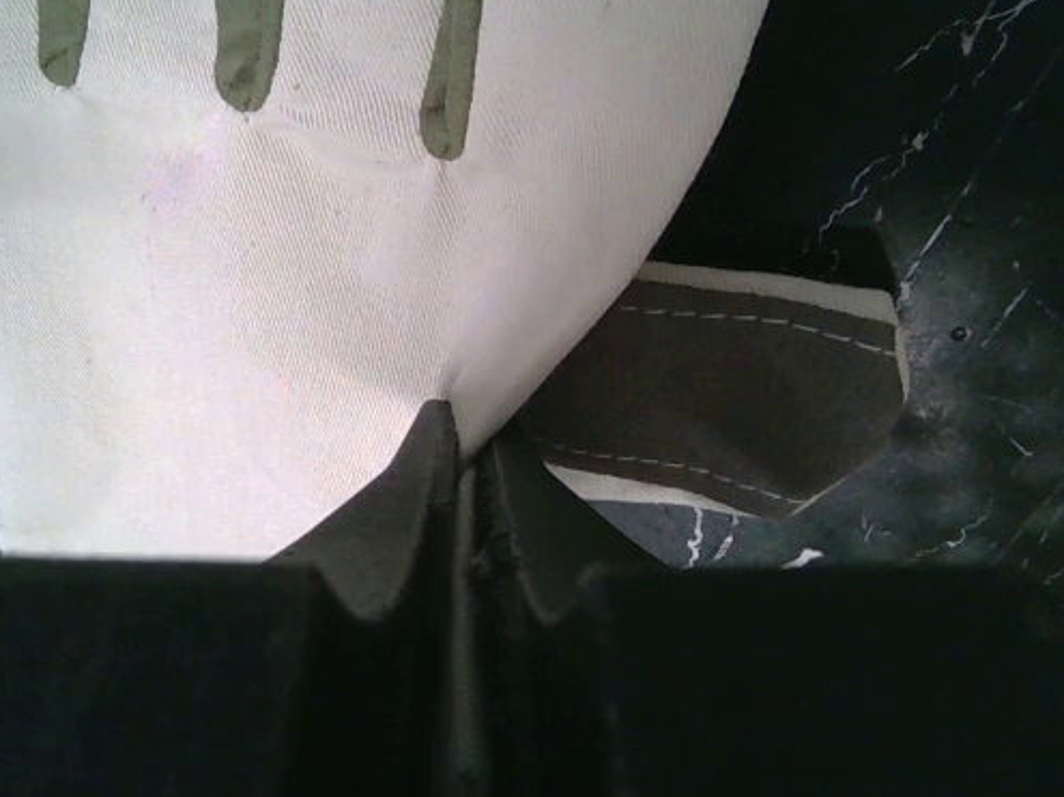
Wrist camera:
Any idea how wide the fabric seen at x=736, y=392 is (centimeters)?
I'd estimate 3.7 centimeters.
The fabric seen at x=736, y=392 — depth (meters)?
About 0.129 meters from the camera.
